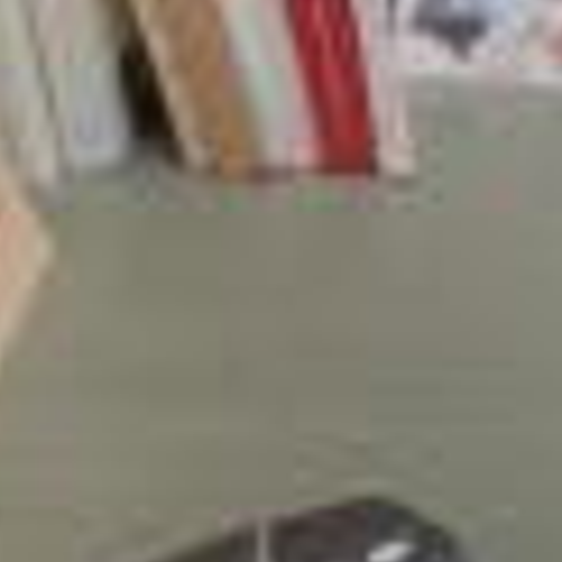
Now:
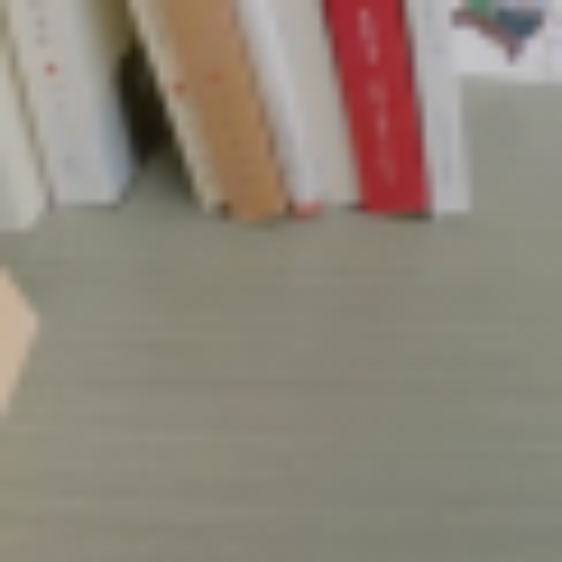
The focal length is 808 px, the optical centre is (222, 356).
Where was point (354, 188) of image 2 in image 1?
[316, 152]
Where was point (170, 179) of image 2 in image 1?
[164, 150]
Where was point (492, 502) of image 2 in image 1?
[422, 365]
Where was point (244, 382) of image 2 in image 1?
[220, 287]
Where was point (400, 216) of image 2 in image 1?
[354, 173]
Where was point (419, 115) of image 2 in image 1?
[365, 86]
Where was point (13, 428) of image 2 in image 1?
[32, 321]
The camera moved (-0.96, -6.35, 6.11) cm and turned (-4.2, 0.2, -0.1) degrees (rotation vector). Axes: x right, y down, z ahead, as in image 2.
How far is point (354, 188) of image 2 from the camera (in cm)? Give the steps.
In image 1: (316, 152)
Lens distortion: too large to triangulate
Depth ≈ 34.0 cm
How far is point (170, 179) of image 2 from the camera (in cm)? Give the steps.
In image 1: (164, 150)
Lens distortion: small
With the camera's turn undone = (164, 150) rotated by (4.2, -0.2, 0.1) degrees = (160, 85)
Parallax in y = 85 - 179 = -94 px
Pixels from centre = 85 - 356 = -271 px
Depth = (focal length * move down - pixels from centre * move ahead) / parallax = (808 * (-6.35) - (-271) * 6.11) / (-94) = (-5130.8 - (-1655.81)) / (-94) = -3474.99 / (-94) = 37.0 cm
